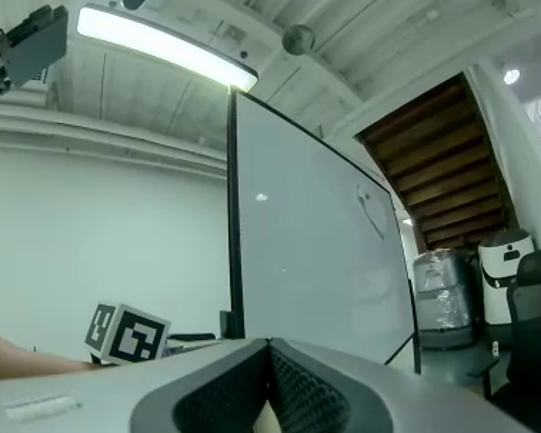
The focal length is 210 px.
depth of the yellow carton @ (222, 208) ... Not visible
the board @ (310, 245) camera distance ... 56 centimetres
